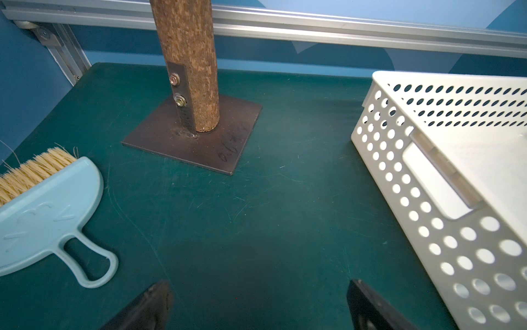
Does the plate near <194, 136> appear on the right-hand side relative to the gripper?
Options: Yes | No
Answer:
No
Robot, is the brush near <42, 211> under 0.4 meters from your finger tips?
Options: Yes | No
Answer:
Yes
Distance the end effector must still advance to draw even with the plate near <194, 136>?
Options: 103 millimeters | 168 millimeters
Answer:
168 millimeters
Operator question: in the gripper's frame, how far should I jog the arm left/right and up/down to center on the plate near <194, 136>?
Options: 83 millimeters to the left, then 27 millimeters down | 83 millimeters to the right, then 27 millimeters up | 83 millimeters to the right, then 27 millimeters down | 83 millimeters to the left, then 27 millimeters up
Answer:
83 millimeters to the left, then 27 millimeters up
